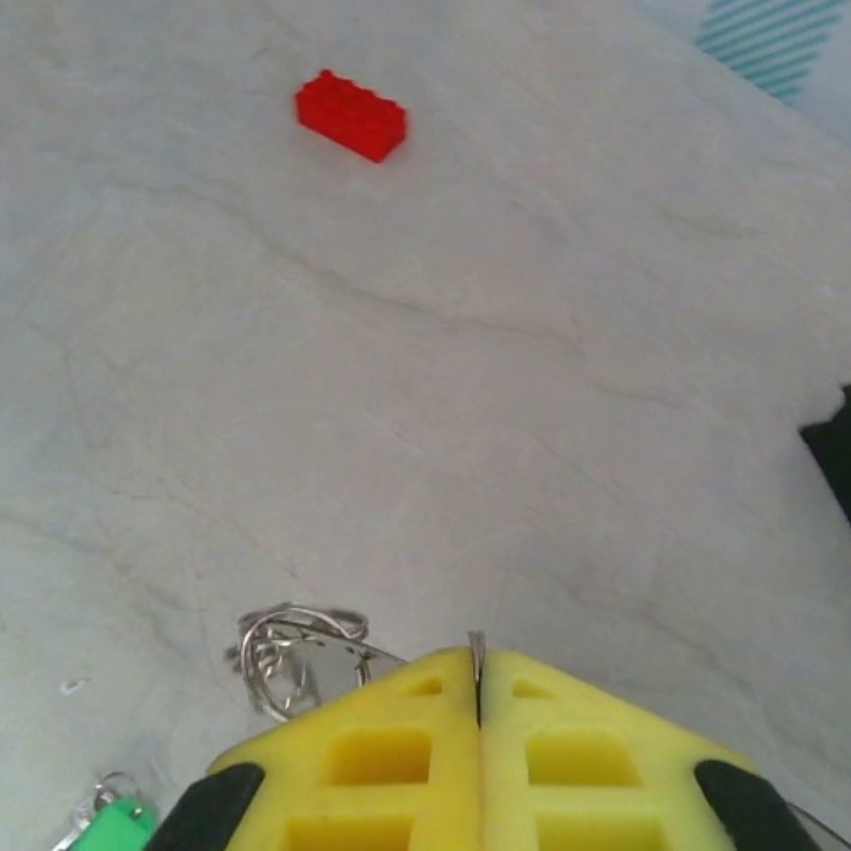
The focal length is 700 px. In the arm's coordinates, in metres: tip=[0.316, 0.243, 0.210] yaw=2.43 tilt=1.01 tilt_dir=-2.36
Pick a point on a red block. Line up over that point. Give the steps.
Red block: at (366, 123)
Going straight down, the gripper lands at: (417, 792)
Error right in the picture ≈ -0.044 m
Error up in the picture ≈ 0.348 m
Picture right, in the arm's axes = (cos(yaw), sin(yaw)) = (cos(2.43), sin(2.43)) = (-0.757, 0.653)
Picture up, in the arm's axes = (-sin(yaw), cos(yaw)) = (-0.653, -0.757)
Move = error right × picture right + error up × picture up = -0.044 × (-0.757, 0.653) + 0.348 × (-0.653, -0.757) = (-0.194, -0.292) m
Target = tip + move = (0.316, 0.243) + (-0.194, -0.292) = (0.122, -0.049) m
Length of the move = √((-0.194)² + (-0.292)²) = 0.351 m
Lined up to begin with (within 0.02 m)? 0.351 ≥ 0.02, so no
